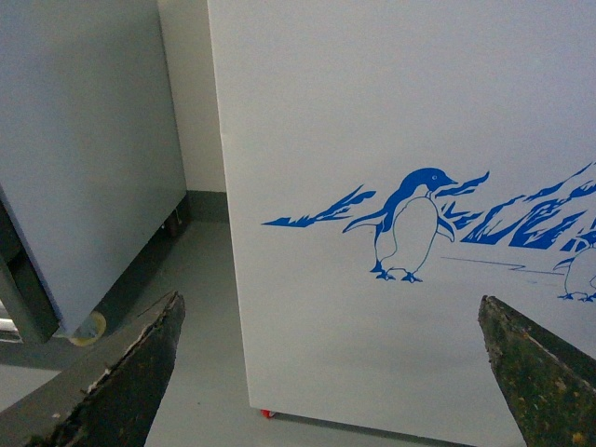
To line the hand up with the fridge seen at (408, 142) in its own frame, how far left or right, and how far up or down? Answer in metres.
Right by 0.087 metres / down by 0.026 metres
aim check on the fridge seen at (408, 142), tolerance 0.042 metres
Nope
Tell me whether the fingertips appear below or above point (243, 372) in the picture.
Above
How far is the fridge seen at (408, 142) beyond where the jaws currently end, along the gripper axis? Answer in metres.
0.237 metres
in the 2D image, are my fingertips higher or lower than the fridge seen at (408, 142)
Lower
